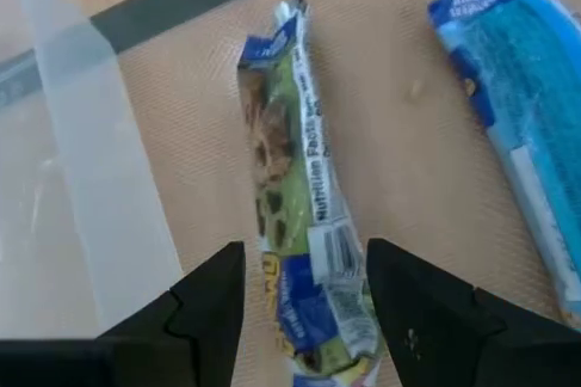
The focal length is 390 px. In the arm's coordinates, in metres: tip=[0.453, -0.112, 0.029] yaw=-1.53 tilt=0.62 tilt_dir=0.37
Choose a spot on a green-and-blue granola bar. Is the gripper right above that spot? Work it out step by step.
Green-and-blue granola bar: at (300, 192)
Spot straight below the gripper: (306, 252)
Gap right in the picture ≈ -0.002 m
Gap up in the picture ≈ 0.018 m
Picture right, in the arm's axes = (cos(yaw), sin(yaw)) = (cos(-1.53), sin(-1.53)) = (0.041, -0.999)
Picture up, in the arm's axes = (-sin(yaw), cos(yaw)) = (0.999, 0.041)
Move = gap right · picture right + gap up · picture up = -0.002 · (0.041, -0.999) + 0.018 · (0.999, 0.041) = (0.018, 0.003) m
New position = tip + move = (0.453, -0.112) + (0.018, 0.003) = (0.471, -0.109) m
Distance to move = √(0.018² + 0.003²) = 0.018 m
Lined up (within 0.02 m)? 0.018 < 0.02, so yes
